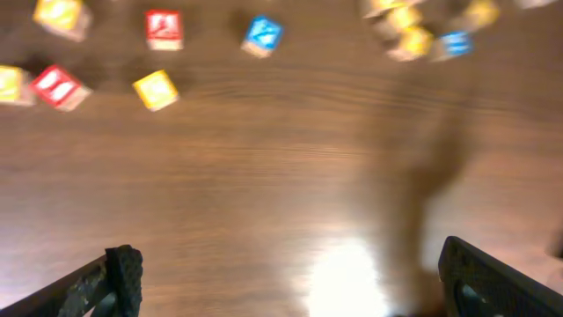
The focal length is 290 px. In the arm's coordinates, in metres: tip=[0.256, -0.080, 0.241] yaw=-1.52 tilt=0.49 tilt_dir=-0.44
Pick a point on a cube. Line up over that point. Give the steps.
Cube: at (155, 88)
Going straight down, the gripper lands at: (229, 180)
Offset right in the image: about -0.079 m
Offset up in the image: about 0.100 m
Image right, in the arm's axes = (cos(yaw), sin(yaw)) = (cos(-1.52), sin(-1.52)) = (0.051, -0.999)
Image up, in the arm's axes = (-sin(yaw), cos(yaw)) = (0.999, 0.051)
Move = offset right * image right + offset up * image up = -0.079 * (0.051, -0.999) + 0.100 * (0.999, 0.051) = (0.096, 0.084) m
Goal = tip + move = (0.256, -0.080) + (0.096, 0.084) = (0.352, 0.004) m
Distance to move = sqrt(0.096^2 + 0.084^2) = 0.128 m
Lined up before moving (within 0.02 m)? 0.128 >= 0.02, so no
